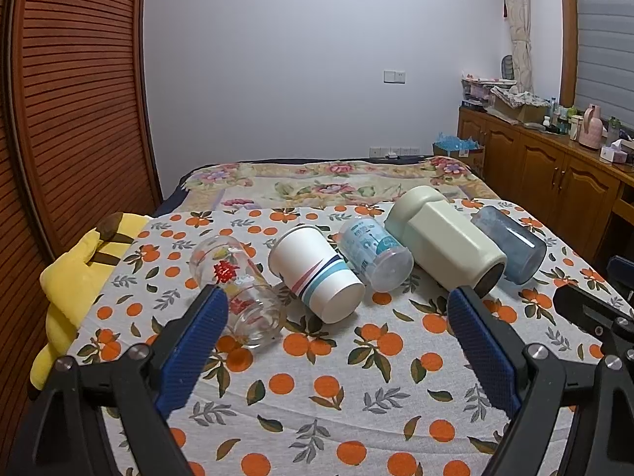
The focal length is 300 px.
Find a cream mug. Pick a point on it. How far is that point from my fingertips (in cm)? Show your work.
Where the fingertips would meet: at (339, 284), depth ≈ 13.1 cm
Cream mug: at (444, 246), depth ≈ 29.4 cm
Forward = object depth - fingertip depth = 29.4 - 13.1 = 16.3 cm
Right of the fingertips ≈ 10.8 cm
Down from the fingertips ≈ 0.6 cm
Total distance = sqrt(forward^2 + right^2 + down^2) = sqrt(16.3^2 + 10.8^2 + 0.6^2) = 19.6 cm
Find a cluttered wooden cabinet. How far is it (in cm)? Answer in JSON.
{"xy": [562, 170], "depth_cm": 127.5}
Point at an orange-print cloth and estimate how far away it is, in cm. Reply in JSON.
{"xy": [341, 395], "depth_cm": 20.5}
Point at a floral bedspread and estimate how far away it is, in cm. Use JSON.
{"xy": [332, 185], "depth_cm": 127.4}
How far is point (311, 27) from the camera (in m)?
1.86
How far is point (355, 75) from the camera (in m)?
2.07
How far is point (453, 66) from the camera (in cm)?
212.9
